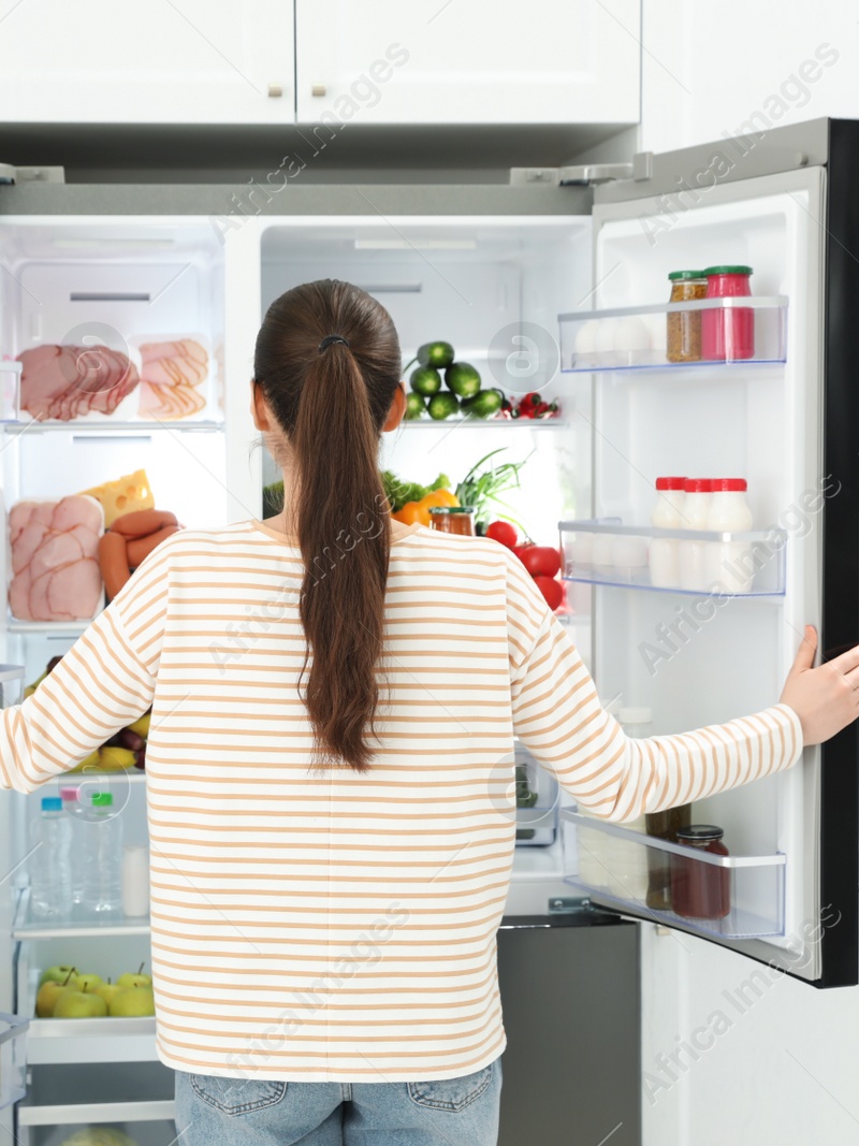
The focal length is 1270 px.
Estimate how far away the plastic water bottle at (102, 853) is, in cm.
204.5
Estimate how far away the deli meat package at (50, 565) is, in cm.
200.8
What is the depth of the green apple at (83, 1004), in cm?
199.3
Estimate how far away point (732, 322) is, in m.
1.582
